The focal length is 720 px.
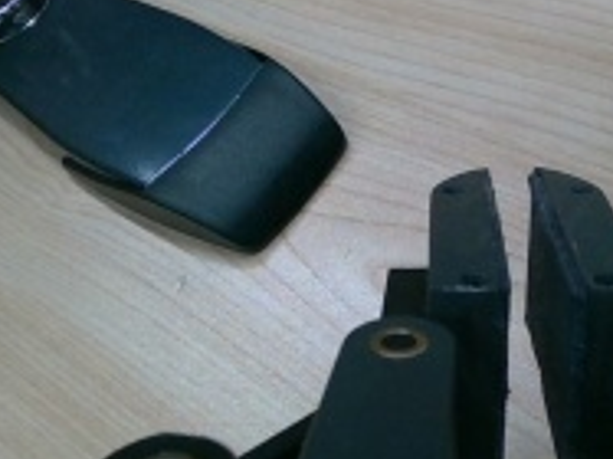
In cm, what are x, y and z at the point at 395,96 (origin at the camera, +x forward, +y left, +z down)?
(18.4, -2.3, -3.5)

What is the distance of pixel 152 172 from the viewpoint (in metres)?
0.173

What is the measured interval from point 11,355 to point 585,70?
153mm

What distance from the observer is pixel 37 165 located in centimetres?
20.8

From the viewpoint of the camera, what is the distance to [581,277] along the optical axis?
73 millimetres

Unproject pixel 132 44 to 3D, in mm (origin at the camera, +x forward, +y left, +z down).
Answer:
(195, 44, -49)

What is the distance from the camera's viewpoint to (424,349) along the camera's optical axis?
6.9cm

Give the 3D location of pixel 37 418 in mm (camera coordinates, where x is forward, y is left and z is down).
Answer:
(171, 56, 40)

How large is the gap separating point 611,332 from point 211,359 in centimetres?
10.8

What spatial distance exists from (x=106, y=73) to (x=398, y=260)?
90 mm

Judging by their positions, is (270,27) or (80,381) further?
(270,27)

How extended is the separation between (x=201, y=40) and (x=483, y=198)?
0.381ft

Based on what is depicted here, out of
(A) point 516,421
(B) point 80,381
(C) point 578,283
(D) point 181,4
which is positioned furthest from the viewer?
(D) point 181,4

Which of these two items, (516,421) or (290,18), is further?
(290,18)

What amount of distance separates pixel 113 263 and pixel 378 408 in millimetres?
133

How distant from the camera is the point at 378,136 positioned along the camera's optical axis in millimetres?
180

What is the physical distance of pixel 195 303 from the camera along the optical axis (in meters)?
0.173

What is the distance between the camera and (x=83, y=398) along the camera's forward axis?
0.557 ft

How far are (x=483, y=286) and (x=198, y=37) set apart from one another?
0.135 meters

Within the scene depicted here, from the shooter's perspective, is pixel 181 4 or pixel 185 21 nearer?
pixel 185 21

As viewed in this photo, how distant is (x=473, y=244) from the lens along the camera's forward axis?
83 mm

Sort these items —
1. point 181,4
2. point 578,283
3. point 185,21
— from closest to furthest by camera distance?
point 578,283 → point 185,21 → point 181,4

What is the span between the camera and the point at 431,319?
0.077 metres
